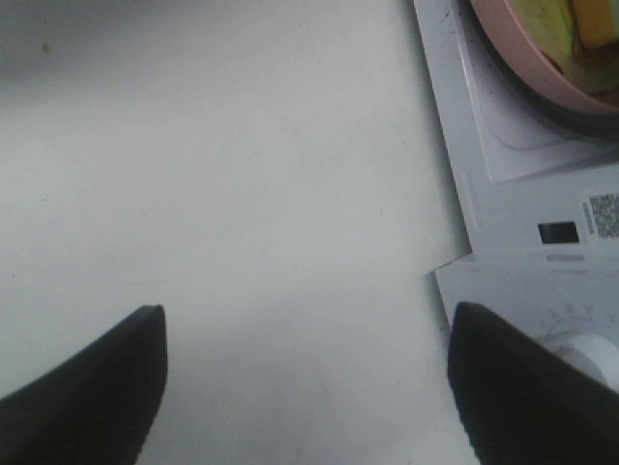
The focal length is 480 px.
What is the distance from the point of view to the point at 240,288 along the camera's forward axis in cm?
26.9

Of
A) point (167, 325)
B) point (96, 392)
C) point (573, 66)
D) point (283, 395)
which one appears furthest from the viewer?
point (573, 66)

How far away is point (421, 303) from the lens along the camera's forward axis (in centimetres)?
32.1

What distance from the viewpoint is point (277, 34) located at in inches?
11.61

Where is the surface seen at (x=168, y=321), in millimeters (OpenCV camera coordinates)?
(-72, 55, 251)

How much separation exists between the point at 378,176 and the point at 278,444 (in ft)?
0.560

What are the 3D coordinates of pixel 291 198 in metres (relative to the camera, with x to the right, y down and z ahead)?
(-0.010, -0.010, 0.288)

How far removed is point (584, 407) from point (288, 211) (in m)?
0.221

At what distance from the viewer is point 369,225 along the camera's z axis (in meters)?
0.311

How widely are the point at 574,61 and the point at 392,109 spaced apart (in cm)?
11.2

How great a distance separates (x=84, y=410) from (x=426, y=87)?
0.313 meters

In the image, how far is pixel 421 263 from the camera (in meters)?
0.325

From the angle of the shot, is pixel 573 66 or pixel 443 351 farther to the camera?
pixel 443 351

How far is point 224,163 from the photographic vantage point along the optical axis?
0.273m

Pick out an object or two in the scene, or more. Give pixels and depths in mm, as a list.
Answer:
- timer dial [585,357]: 212 mm

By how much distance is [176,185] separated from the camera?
260 millimetres

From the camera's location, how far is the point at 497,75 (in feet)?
1.010

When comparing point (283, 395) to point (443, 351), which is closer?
point (283, 395)
